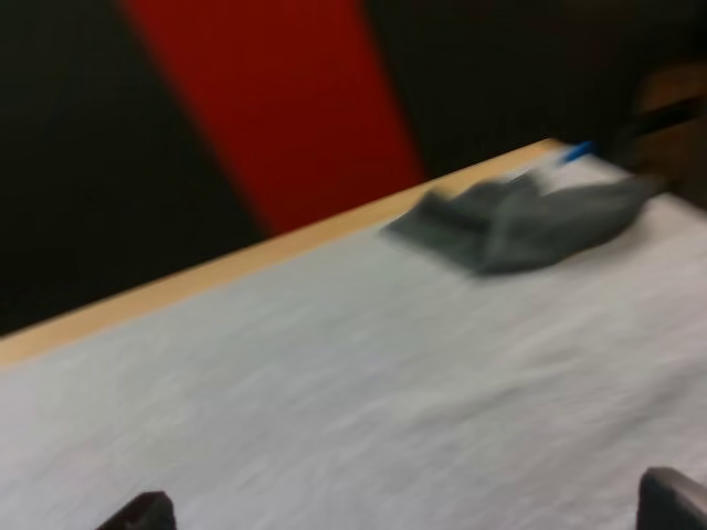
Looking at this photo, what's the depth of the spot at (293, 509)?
Maybe 45.1 centimeters.
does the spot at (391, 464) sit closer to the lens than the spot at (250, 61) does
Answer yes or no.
yes
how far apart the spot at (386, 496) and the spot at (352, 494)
I'd say 2.2 centimeters.
